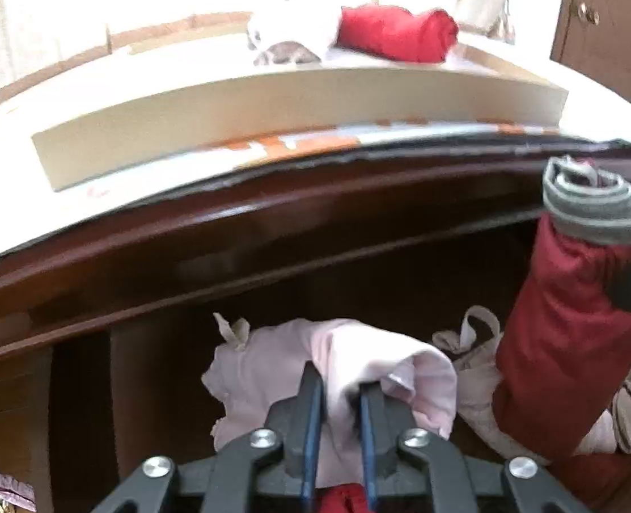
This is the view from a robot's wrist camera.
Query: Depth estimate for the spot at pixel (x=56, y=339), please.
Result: 5.0 inches.
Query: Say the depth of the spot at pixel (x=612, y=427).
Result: 5.6 inches.
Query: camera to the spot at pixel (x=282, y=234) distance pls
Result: 5.0 inches.
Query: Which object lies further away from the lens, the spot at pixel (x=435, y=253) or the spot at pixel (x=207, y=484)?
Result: The spot at pixel (x=435, y=253).
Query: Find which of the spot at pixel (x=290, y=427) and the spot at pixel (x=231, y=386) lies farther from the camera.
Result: The spot at pixel (x=231, y=386).
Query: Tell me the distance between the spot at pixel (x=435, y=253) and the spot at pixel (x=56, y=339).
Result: 11.8 inches.
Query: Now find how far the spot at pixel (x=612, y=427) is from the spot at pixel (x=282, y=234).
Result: 9.2 inches.
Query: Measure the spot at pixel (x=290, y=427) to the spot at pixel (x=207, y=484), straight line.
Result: 1.1 inches.
